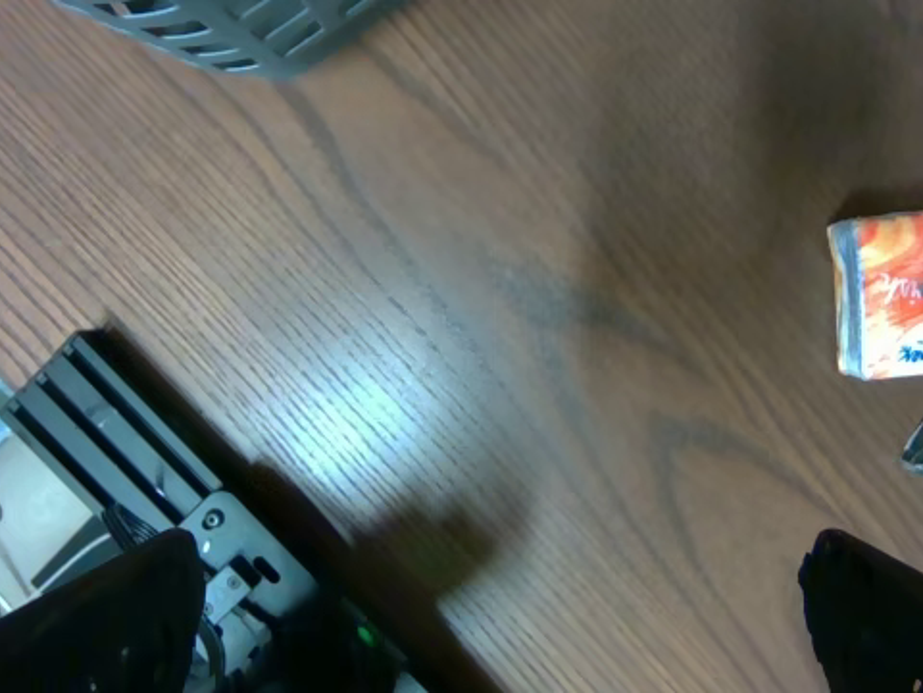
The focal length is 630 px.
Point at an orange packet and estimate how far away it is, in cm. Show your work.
Location: (900, 251)
Edges: (896, 215), (910, 374)
Size in pixels = sqrt((910 - 896)^2 + (374 - 215)^2) = 160 px
Actual size ≈ 7.1 cm
Distance = focal length * actual size / size in pixels = 630 * 7.1 / 160 = 28.0 cm
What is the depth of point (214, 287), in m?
0.32
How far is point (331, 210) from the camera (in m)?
0.31
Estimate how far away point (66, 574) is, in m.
0.33
